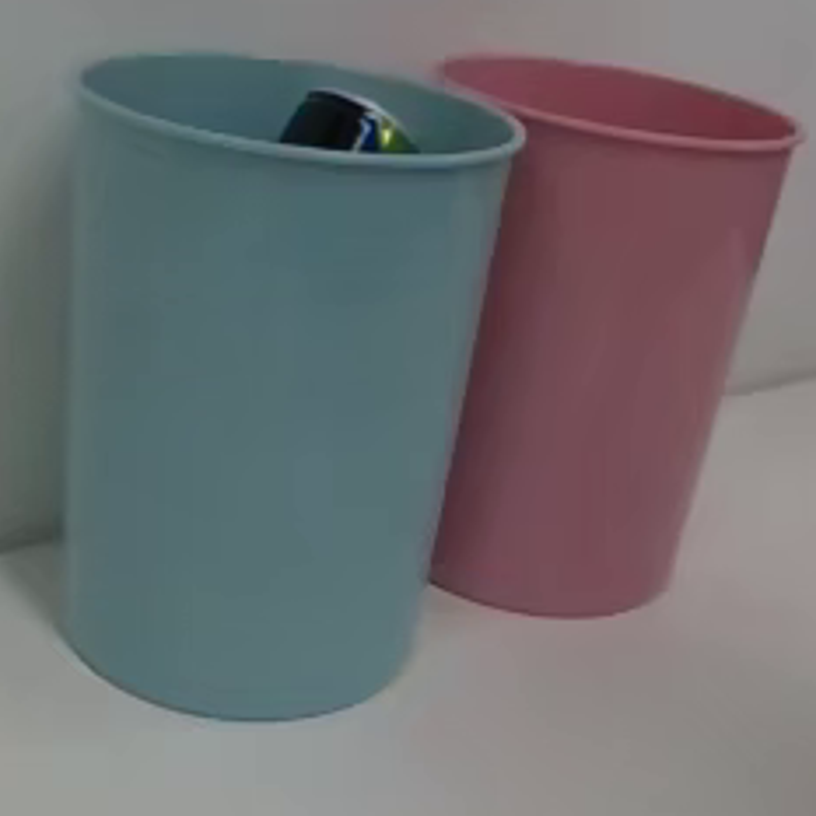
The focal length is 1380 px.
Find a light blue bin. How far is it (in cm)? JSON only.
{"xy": [264, 400], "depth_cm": 45.0}
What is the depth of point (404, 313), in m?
0.455
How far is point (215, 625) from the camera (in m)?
0.487
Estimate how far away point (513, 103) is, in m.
0.621
